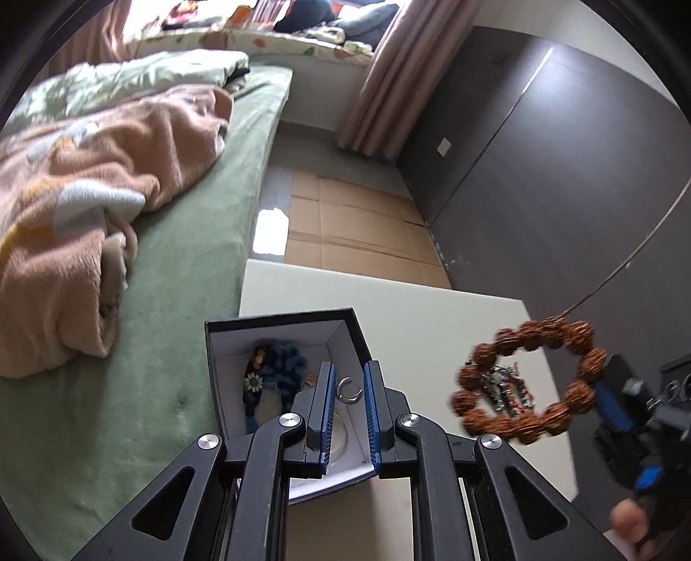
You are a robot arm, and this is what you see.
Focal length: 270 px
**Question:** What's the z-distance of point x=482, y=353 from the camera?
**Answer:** ~5.7 in

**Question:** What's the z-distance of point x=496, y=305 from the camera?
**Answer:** ~14.4 in

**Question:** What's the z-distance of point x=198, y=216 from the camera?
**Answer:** ~10.4 in

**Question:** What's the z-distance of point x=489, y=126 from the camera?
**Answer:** ~33.3 in

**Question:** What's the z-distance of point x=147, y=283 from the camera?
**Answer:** ~7.8 in

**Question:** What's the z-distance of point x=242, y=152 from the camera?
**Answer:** ~14.8 in

